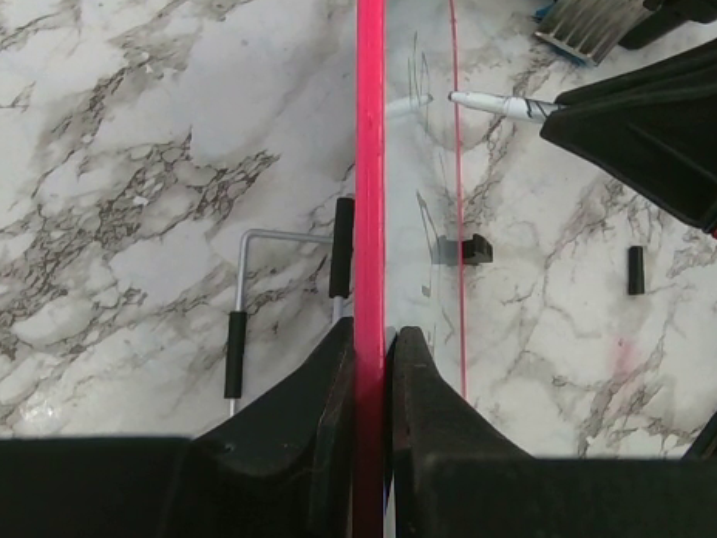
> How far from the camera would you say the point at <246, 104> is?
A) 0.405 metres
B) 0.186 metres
A) 0.405 metres
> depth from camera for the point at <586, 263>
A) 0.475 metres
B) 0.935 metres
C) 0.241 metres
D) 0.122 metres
A) 0.475 metres
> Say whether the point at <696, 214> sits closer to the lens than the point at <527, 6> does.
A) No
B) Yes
B) Yes
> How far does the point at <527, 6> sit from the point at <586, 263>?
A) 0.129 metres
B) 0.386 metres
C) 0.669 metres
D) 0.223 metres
D) 0.223 metres
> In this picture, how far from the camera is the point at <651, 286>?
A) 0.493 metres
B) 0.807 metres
A) 0.493 metres
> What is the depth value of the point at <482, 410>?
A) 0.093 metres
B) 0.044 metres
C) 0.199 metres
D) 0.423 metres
D) 0.423 metres
